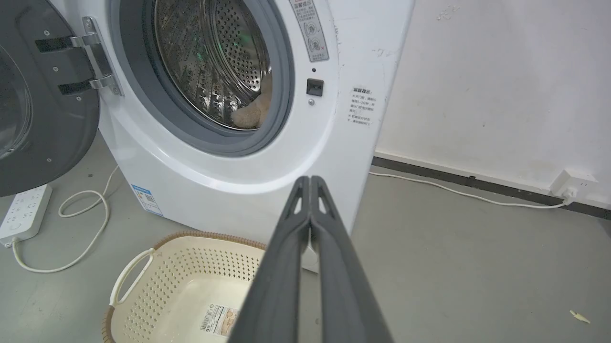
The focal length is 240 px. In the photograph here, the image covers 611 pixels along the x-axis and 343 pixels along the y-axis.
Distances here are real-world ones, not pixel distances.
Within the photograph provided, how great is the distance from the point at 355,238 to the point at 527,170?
62.7cm

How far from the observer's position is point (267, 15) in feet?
0.965

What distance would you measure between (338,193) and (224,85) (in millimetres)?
477

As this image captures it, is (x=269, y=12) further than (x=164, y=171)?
No

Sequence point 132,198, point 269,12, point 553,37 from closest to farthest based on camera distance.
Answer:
point 269,12 < point 553,37 < point 132,198

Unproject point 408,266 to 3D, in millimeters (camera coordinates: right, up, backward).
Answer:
(295, -226, -650)

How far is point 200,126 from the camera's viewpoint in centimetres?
50.6

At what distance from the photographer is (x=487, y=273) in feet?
2.073

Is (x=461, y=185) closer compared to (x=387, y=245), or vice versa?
(x=387, y=245)

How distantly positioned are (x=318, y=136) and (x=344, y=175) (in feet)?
0.250

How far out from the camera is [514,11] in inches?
21.64

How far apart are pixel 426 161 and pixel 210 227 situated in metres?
0.765

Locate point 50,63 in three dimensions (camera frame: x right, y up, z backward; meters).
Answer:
(-0.428, 0.207, -0.374)

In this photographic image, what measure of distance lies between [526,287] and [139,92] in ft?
3.421

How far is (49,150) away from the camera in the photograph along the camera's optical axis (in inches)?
17.43

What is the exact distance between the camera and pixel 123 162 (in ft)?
1.912

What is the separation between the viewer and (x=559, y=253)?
67.4 centimetres

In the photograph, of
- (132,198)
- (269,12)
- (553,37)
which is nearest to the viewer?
(269,12)

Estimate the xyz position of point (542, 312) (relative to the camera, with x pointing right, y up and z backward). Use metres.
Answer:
(0.606, -0.326, -0.558)

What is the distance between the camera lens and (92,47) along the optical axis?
411 mm

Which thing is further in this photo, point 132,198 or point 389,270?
point 132,198

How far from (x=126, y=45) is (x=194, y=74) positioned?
169mm

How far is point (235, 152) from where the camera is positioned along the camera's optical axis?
0.459 m
